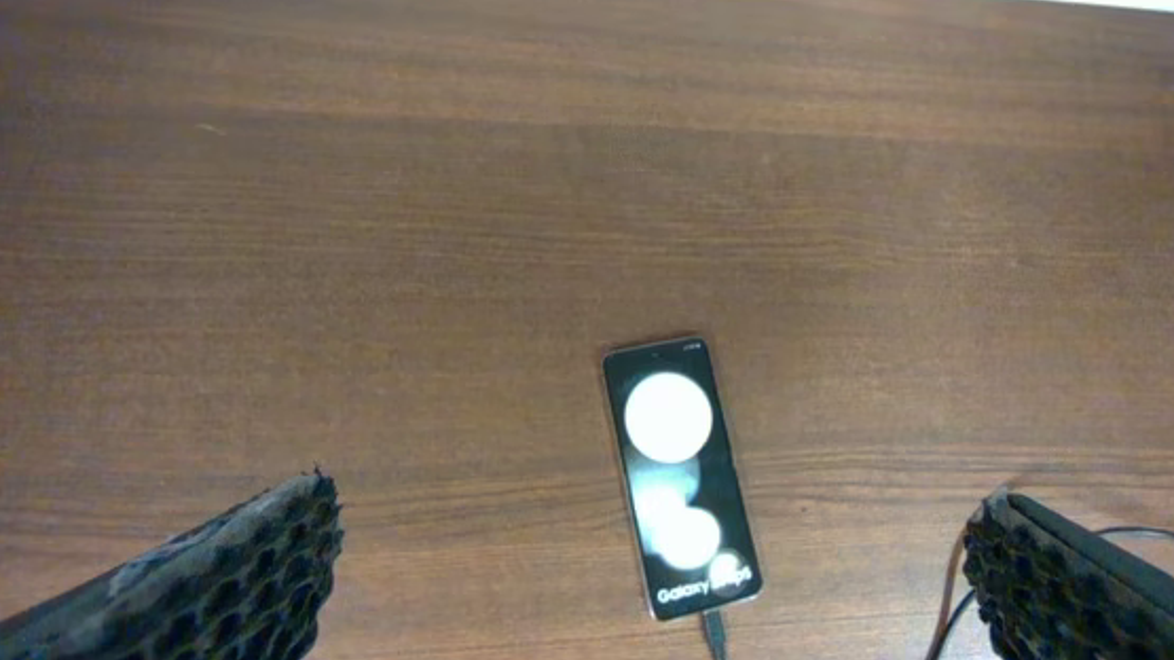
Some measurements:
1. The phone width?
The physical width of the phone comes out to 6.9 cm.
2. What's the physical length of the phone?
From one end to the other, the phone is roughly 16.6 cm.
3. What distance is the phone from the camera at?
The scene depth at the phone is 42.5 cm.
